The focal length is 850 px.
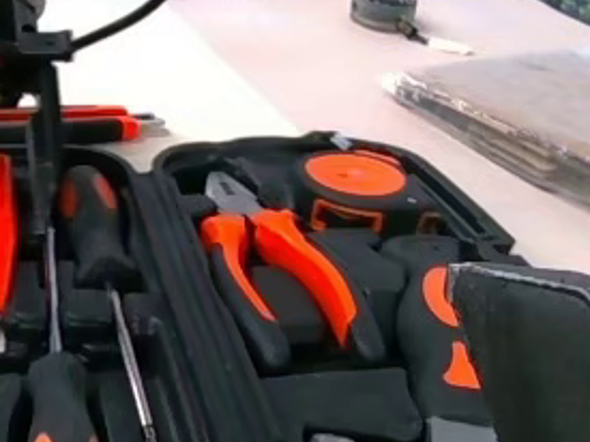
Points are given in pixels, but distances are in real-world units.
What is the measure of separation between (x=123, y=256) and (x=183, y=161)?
0.320ft

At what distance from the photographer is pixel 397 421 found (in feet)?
0.915

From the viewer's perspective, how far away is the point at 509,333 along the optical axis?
9.4 centimetres

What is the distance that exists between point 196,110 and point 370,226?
7.92 inches

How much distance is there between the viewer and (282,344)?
29.3 cm

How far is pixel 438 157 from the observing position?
1.768 feet

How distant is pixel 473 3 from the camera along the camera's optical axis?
0.888 m

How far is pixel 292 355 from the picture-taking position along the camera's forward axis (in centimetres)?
30.6

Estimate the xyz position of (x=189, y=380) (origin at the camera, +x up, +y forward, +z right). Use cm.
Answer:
(-5.2, 27.4, -3.4)

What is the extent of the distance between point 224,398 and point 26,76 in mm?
155

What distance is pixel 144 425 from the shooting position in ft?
0.841

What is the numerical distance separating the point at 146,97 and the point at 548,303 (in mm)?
494

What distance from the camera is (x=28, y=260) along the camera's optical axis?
1.064 ft

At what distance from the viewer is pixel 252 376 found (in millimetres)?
273

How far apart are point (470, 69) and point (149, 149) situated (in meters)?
0.246

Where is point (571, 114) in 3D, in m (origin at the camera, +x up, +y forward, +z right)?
(0.063, 0.547, 0.161)

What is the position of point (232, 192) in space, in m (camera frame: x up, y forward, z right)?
(0.014, 0.401, -0.030)

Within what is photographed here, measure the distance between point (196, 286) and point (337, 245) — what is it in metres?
0.072
